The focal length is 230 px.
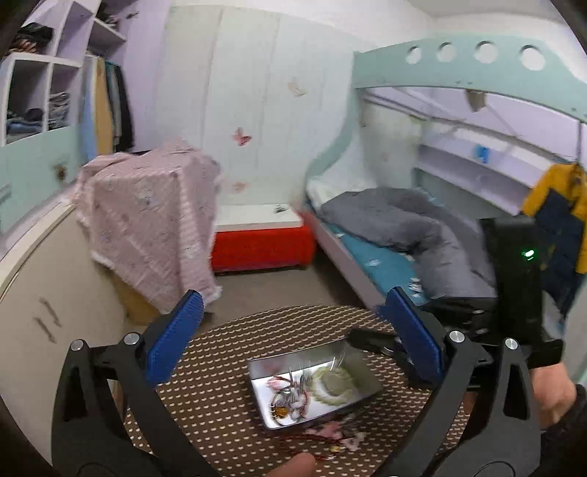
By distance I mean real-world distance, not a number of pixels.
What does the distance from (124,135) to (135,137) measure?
0.148 m

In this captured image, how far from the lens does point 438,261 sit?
32.91 inches

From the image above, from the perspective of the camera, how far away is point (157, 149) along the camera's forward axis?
110.1cm

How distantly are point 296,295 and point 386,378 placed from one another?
115.2 cm

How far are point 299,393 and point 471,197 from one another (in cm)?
189.1

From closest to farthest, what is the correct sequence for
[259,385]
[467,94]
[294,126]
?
[259,385], [467,94], [294,126]

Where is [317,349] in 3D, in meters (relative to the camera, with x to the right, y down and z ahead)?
(0.030, 0.157, 0.260)

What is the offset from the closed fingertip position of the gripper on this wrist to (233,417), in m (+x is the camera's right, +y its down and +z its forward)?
(-0.076, 0.205, 0.072)

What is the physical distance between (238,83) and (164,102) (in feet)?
1.627

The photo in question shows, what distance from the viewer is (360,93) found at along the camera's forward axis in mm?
1447

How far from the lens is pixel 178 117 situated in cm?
118.8

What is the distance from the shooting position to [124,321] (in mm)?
867

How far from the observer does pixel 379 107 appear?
1.571 metres

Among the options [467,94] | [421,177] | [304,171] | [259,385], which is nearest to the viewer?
[259,385]

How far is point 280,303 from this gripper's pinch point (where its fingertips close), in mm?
1262

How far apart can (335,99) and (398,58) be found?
60.4cm

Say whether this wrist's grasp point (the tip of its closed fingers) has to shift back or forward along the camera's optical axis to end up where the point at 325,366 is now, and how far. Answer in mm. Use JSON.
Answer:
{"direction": "forward", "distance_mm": 156}

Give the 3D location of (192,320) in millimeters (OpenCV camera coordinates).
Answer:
(-52, 47, 100)

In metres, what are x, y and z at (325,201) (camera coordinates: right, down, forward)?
(0.211, -0.174, 1.524)

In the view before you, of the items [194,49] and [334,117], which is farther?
[334,117]

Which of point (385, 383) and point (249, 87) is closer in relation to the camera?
point (385, 383)

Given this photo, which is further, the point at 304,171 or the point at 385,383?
the point at 304,171

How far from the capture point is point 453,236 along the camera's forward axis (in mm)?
876

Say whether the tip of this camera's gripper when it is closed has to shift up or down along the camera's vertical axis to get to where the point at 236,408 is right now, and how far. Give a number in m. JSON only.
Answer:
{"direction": "down", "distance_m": 0.201}

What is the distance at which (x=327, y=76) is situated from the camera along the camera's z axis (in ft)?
4.446

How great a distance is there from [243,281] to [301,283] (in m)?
0.389

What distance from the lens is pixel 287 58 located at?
1220 millimetres
